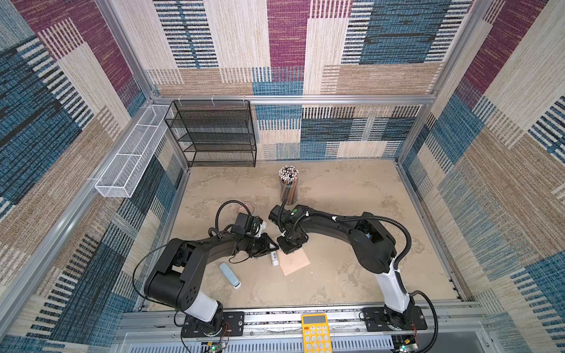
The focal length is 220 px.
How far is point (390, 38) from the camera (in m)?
0.795
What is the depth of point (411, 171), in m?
1.172
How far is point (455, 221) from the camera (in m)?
0.871
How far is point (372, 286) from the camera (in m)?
0.822
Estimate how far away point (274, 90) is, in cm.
94.8
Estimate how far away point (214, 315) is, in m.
0.649
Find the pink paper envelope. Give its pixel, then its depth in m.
(291, 262), 0.877 m
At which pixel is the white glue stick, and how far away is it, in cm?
(274, 256), 86.2 cm
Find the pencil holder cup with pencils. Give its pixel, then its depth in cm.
(288, 174), 92.2 cm
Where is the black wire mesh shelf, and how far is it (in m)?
(209, 133), 1.114 m
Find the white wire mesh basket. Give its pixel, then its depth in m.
(153, 122), 0.911 m
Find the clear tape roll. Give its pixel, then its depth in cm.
(244, 209), 88.3 cm
